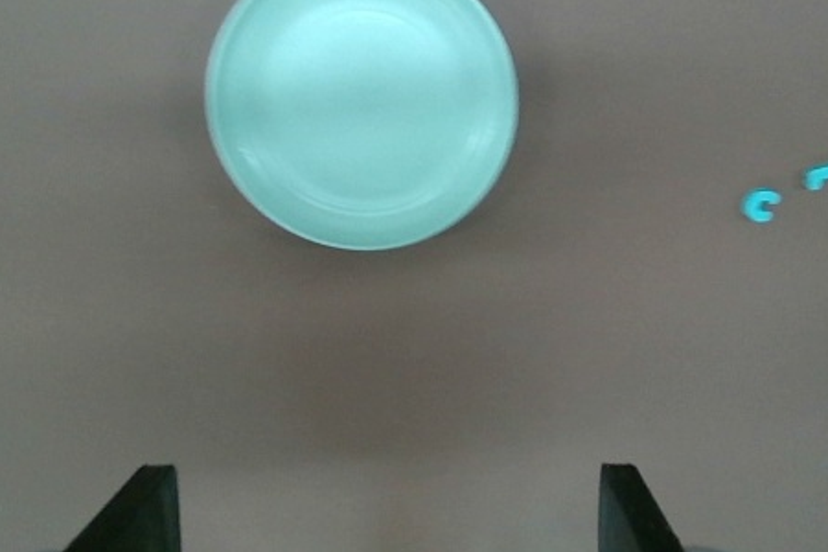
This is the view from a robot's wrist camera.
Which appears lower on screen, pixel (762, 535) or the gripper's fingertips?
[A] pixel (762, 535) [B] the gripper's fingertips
A
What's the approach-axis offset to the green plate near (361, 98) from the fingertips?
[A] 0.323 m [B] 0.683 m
A
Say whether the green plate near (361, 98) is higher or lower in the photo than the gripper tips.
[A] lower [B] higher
B
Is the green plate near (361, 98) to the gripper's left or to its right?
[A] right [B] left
B
